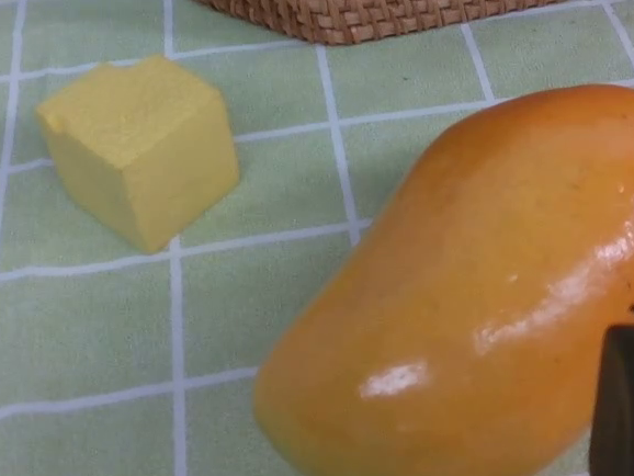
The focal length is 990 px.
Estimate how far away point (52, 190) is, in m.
0.29
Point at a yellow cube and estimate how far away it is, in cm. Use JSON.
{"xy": [134, 122], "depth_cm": 25.3}
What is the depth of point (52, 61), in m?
0.33
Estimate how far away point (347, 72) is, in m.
0.32
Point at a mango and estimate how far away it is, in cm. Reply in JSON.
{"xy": [543, 226], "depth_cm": 20.3}
